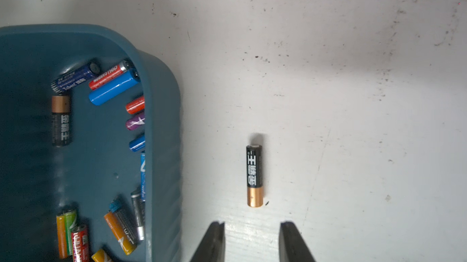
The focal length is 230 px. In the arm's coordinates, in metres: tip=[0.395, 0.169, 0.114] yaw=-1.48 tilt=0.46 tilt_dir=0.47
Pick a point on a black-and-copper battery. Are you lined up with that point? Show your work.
Black-and-copper battery: at (253, 151)
Where the gripper would land: (269, 163)
Gap right in the image ≈ -0.012 m
Gap up in the image ≈ 0.012 m
Image right, in the arm's axes = (cos(yaw), sin(yaw)) = (cos(-1.48), sin(-1.48)) = (0.091, -0.996)
Image up, in the arm's axes = (-sin(yaw), cos(yaw)) = (0.996, 0.091)
Move = gap right × image right + gap up × image up = -0.012 × (0.091, -0.996) + 0.012 × (0.996, 0.091) = (0.011, 0.013) m
New position = tip + move = (0.395, 0.169) + (0.011, 0.013) = (0.406, 0.182) m
Length of the move = √(0.011² + 0.013²) = 0.017 m
Lined up (within 0.02 m)? 0.017 < 0.02, so yes
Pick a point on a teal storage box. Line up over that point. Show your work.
Teal storage box: at (24, 177)
Where the gripper would land: (269, 163)
Gap right in the image ≈ -0.226 m
Gap up in the image ≈ -0.019 m
Image right, in the arm's axes = (cos(yaw), sin(yaw)) = (cos(-1.48), sin(-1.48)) = (0.091, -0.996)
Image up, in the arm's axes = (-sin(yaw), cos(yaw)) = (0.996, 0.091)
Move = gap right × image right + gap up × image up = -0.226 × (0.091, -0.996) + (-0.019) × (0.996, 0.091) = (-0.039, 0.223) m
New position = tip + move = (0.395, 0.169) + (-0.039, 0.223) = (0.356, 0.392) m
Length of the move = √((-0.039)² + 0.223²) = 0.226 m
Already lined up (within 0.02 m)? 0.226 ≥ 0.02, so no
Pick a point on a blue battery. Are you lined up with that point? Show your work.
Blue battery: at (85, 72)
Where the gripper would land: (269, 163)
Gap right in the image ≈ -0.172 m
Gap up in the image ≈ 0.074 m
Image right, in the arm's axes = (cos(yaw), sin(yaw)) = (cos(-1.48), sin(-1.48)) = (0.091, -0.996)
Image up, in the arm's axes = (-sin(yaw), cos(yaw)) = (0.996, 0.091)
Move = gap right × image right + gap up × image up = -0.172 × (0.091, -0.996) + 0.074 × (0.996, 0.091) = (0.058, 0.178) m
New position = tip + move = (0.395, 0.169) + (0.058, 0.178) = (0.453, 0.347) m
Length of the move = √(0.058² + 0.178²) = 0.187 m
Lined up (within 0.02 m)? 0.187 ≥ 0.02, so no
